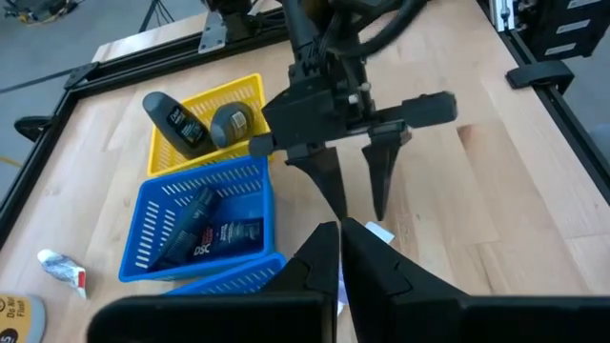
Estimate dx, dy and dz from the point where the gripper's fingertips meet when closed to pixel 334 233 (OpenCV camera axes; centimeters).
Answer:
(-0.2, -0.2, -1.9)

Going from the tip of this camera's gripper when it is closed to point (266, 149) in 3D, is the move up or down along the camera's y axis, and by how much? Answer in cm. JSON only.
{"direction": "up", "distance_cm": 4.2}

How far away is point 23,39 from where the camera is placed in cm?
331.1

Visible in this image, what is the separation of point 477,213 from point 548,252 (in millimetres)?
60

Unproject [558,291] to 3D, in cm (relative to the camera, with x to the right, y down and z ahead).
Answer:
(19.5, 9.0, 23.8)

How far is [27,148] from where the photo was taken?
2.164 metres

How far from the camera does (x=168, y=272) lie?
274mm

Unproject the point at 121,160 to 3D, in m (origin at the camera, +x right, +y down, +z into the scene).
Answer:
(-0.284, -0.022, 0.468)

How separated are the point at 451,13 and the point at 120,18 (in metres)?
3.402

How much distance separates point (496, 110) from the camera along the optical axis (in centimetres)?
33.5

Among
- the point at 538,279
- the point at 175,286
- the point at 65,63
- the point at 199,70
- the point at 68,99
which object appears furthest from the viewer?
the point at 65,63

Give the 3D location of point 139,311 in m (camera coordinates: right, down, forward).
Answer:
(-0.020, 0.016, 0.036)

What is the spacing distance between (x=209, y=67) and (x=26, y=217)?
0.364 meters

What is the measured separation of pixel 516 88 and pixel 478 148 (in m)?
0.091

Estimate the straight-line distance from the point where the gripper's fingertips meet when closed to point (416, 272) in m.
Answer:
0.045

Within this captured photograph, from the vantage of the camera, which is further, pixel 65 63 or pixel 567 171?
pixel 65 63

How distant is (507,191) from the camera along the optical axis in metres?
0.287

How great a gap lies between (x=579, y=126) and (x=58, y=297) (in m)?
0.602

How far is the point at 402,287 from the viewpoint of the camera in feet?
0.200

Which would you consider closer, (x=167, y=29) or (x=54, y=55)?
(x=167, y=29)

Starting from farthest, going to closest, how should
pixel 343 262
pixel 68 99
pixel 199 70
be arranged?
pixel 68 99
pixel 199 70
pixel 343 262

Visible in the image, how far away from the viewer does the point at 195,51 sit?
1.787 ft

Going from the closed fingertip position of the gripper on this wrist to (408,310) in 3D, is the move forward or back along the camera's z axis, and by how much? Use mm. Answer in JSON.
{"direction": "back", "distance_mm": 58}

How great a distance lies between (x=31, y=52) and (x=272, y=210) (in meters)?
4.066

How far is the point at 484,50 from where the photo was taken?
38.4 centimetres

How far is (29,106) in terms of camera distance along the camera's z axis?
2.488m

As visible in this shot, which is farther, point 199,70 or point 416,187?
point 199,70
